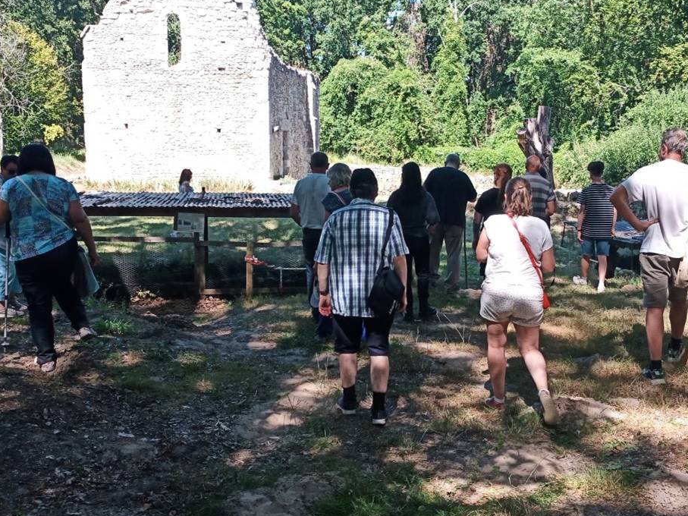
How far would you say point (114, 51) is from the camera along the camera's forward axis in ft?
85.2

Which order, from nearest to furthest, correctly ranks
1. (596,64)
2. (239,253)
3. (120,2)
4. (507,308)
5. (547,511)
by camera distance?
(547,511), (507,308), (239,253), (120,2), (596,64)

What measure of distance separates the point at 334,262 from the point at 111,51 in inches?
897

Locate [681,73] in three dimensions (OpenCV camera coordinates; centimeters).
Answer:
(1341, -734, 3172)

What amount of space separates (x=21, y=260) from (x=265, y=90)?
67.1ft

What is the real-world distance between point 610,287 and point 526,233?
5.50 m

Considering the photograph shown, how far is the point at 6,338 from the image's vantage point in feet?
22.0

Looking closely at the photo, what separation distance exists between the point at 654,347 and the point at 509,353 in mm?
1635

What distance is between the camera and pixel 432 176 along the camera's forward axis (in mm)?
9304

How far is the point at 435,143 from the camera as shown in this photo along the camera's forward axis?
43.0 meters

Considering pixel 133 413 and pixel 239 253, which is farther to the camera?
pixel 239 253

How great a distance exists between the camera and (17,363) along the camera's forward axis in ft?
20.6

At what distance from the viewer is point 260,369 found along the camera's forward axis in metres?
7.03

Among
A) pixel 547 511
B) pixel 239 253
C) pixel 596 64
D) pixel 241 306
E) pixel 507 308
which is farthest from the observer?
pixel 596 64

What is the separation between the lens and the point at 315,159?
26.6 feet

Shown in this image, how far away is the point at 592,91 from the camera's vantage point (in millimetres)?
36042

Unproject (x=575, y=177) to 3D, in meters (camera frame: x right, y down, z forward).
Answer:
(7.76, -2.71, 27.01)

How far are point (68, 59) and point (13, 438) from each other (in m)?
43.3

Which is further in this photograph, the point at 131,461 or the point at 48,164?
the point at 48,164

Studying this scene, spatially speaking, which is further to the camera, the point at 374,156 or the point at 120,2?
the point at 374,156

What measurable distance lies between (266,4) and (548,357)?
45680 mm

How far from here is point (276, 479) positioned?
4732 millimetres

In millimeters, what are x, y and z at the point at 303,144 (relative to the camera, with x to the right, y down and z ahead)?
(-1657, -4634, 33497)
